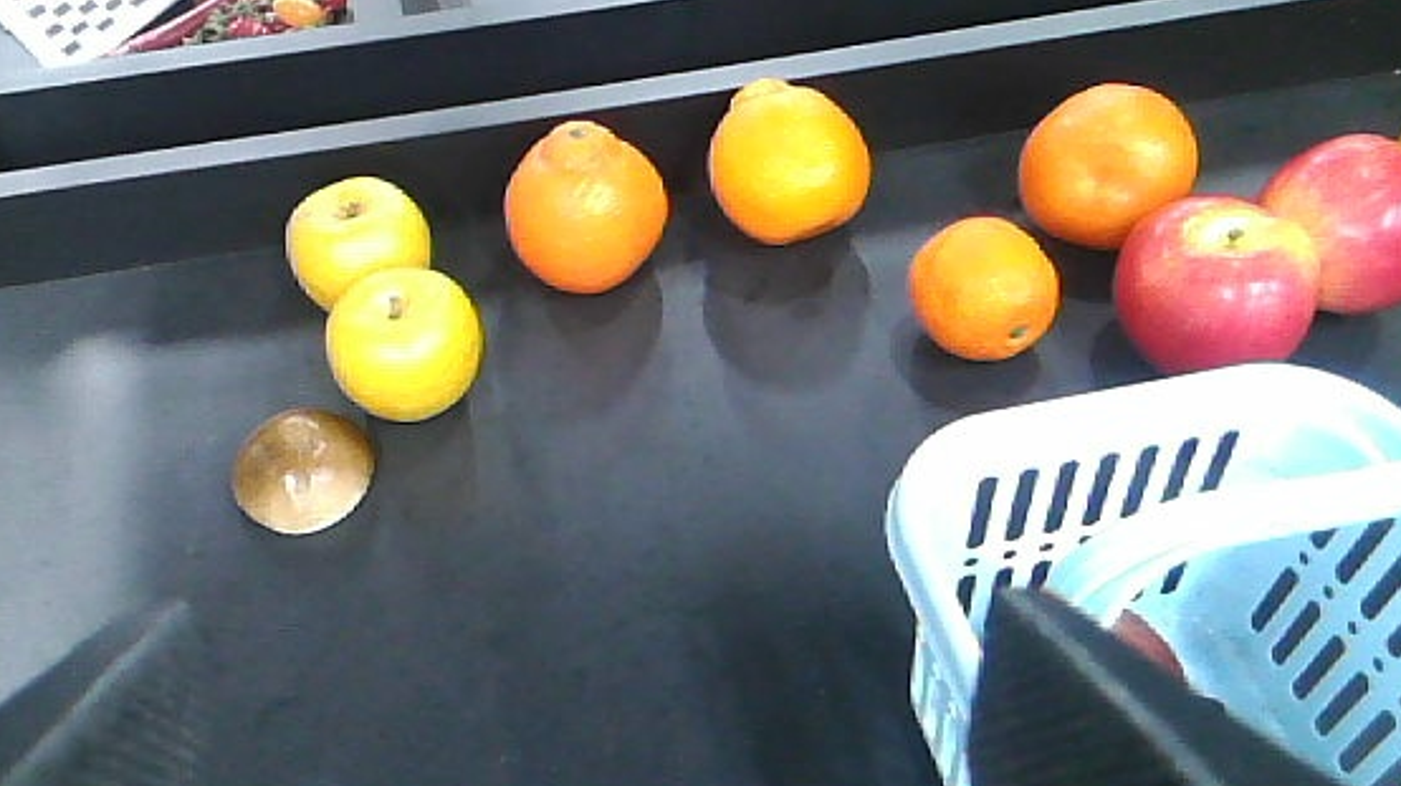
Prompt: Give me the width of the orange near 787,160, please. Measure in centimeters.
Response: 8.6

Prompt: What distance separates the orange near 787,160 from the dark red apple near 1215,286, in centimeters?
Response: 22.3

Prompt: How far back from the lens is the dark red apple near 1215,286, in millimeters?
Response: 607

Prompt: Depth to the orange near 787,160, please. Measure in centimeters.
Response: 68.9

